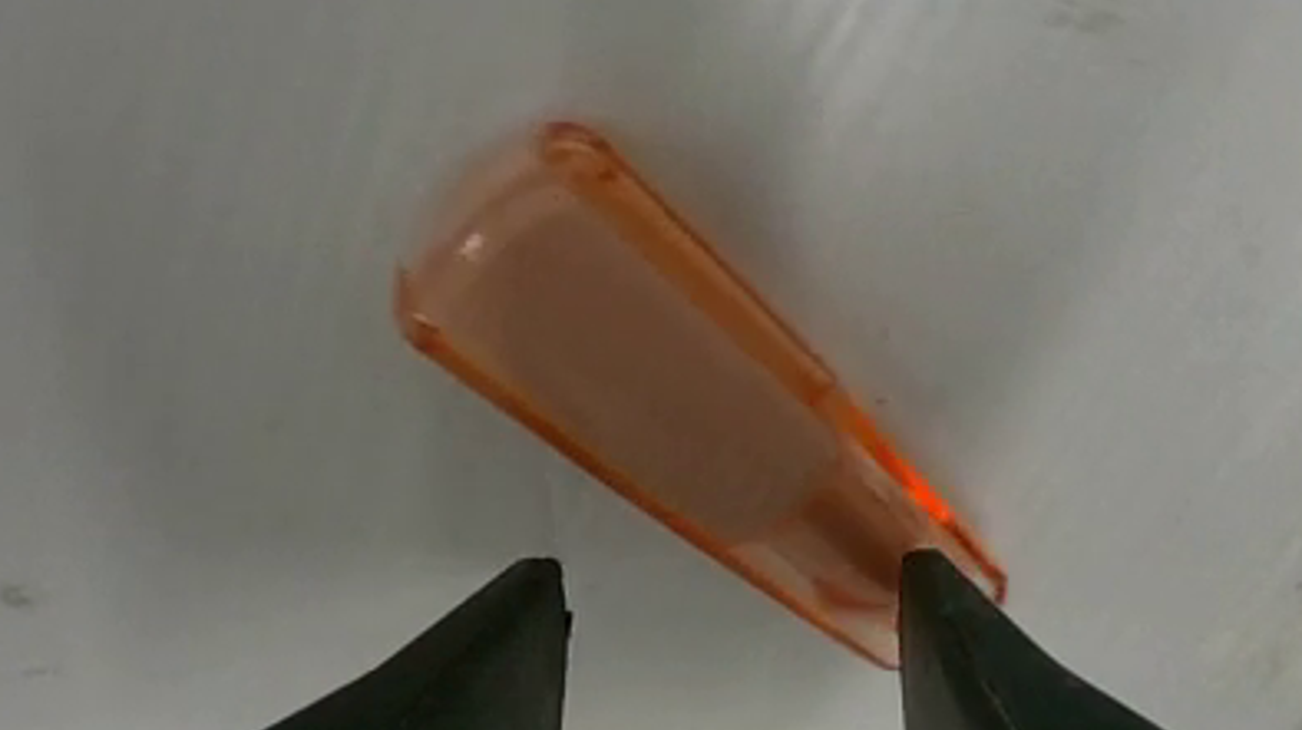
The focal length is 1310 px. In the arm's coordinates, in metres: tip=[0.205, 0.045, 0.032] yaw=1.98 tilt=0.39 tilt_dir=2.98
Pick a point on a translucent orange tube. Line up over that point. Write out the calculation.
Translucent orange tube: pixel (566, 292)
Going straight down, the gripper lands at: (727, 574)
Error right in the picture ≈ -0.016 m
Error up in the picture ≈ 0.039 m
Picture right, in the arm's axes = (cos(yaw), sin(yaw)) = (cos(1.98), sin(1.98)) = (-0.398, 0.917)
Picture up, in the arm's axes = (-sin(yaw), cos(yaw)) = (-0.917, -0.398)
Move = error right × picture right + error up × picture up = -0.016 × (-0.398, 0.917) + 0.039 × (-0.917, -0.398) = (-0.029, -0.030) m
Target = tip + move = (0.205, 0.045) + (-0.029, -0.030) = (0.176, 0.015) m
Length of the move = √((-0.029)² + (-0.030)²) = 0.042 m
Lined up already (within 0.02 m)? 0.042 ≥ 0.02, so no
